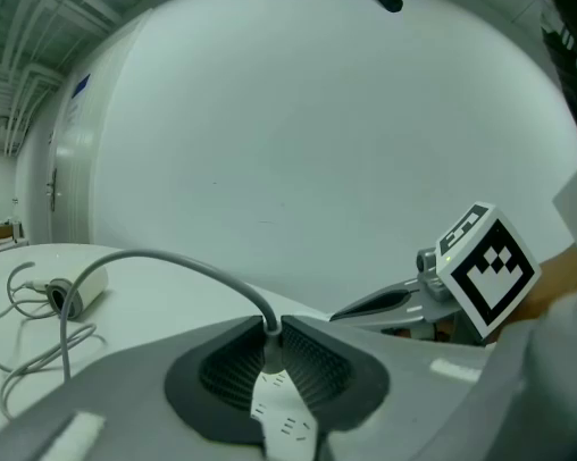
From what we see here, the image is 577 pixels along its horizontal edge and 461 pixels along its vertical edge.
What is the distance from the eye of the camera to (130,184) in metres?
0.453

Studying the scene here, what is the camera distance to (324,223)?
411mm

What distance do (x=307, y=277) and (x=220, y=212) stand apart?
0.927 ft

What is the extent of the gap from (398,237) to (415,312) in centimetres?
32.9

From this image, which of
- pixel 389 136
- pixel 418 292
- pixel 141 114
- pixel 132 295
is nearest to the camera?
pixel 418 292

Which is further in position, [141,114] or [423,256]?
[141,114]

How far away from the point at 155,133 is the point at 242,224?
1.453 ft

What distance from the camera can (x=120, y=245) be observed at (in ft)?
1.583

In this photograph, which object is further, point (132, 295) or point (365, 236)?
point (365, 236)

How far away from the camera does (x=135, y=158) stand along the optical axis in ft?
1.448

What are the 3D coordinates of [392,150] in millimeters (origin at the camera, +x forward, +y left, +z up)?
(374, -259, 196)

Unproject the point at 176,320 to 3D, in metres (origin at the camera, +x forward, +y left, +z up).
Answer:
(0.228, 0.181, -0.150)

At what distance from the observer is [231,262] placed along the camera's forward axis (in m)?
0.445

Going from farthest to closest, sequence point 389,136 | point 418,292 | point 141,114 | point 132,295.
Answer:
point 141,114 → point 389,136 → point 132,295 → point 418,292

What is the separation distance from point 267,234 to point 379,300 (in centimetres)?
29.9

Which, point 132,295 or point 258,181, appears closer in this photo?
point 132,295

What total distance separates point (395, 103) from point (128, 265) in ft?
2.750

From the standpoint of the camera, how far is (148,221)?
1.509ft

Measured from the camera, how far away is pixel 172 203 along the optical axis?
1.460 feet

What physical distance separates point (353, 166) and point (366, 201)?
8.9 cm

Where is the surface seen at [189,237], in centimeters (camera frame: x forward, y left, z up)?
(45.0, 28.8, -2.2)

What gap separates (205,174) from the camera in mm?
426

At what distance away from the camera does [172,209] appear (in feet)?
1.466
